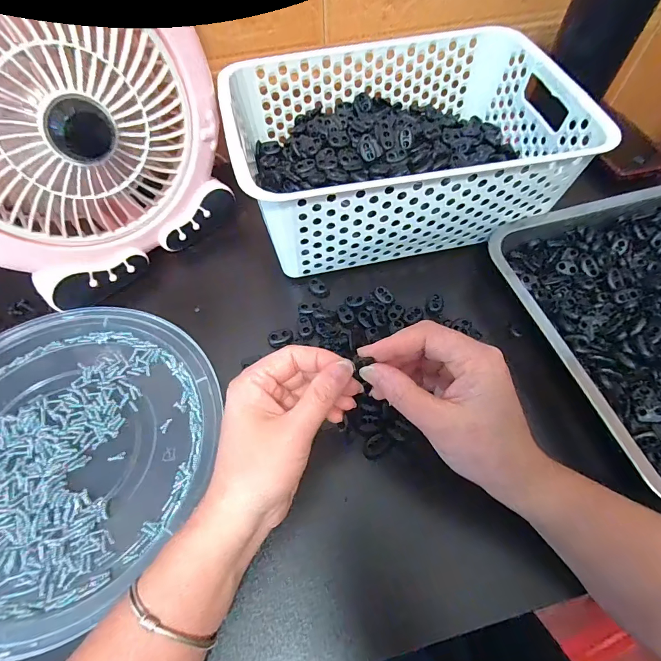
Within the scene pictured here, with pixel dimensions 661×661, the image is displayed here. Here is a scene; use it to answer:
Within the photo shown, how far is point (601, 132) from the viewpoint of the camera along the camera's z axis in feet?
1.058

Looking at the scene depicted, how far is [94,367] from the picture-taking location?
0.324 m

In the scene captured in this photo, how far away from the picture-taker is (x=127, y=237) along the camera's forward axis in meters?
0.358

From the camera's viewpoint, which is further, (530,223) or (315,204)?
(530,223)

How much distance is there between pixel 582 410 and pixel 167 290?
15.73 inches

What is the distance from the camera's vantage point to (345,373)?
0.747 feet

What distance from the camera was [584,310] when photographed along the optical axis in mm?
337

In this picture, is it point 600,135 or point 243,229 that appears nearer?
point 600,135

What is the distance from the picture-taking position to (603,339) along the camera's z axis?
1.038 ft

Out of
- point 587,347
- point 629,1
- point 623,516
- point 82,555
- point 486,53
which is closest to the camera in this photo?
point 623,516

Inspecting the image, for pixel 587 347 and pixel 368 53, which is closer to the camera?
pixel 587 347

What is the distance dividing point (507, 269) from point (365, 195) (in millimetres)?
144

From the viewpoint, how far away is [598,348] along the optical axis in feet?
1.025

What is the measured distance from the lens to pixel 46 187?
11.46 inches

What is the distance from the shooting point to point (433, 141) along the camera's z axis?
0.404 metres

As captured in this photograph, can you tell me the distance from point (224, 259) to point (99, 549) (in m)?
0.279

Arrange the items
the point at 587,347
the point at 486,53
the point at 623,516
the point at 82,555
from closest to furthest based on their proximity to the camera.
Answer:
the point at 623,516
the point at 82,555
the point at 587,347
the point at 486,53

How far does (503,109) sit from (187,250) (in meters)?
0.395

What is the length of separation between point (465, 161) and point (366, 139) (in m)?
0.108

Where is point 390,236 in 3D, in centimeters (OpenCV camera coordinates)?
(5.4, -8.5, 34.1)

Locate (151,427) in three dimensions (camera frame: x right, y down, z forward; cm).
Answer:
(-14.1, 7.7, 29.8)

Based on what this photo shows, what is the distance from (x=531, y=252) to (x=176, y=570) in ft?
1.277

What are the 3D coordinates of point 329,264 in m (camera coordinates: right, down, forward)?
(-0.001, -0.064, 0.363)
